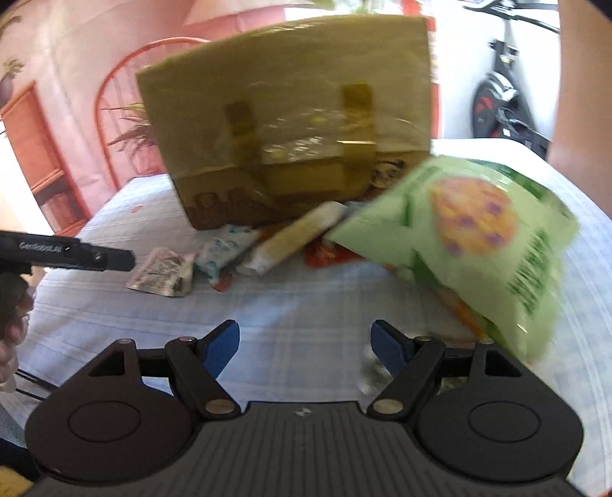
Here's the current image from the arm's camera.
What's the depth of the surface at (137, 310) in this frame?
The camera is 257 mm from the surface at (137, 310).

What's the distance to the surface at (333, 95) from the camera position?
223 mm or so.

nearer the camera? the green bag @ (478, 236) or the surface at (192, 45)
The green bag @ (478, 236) is closest.

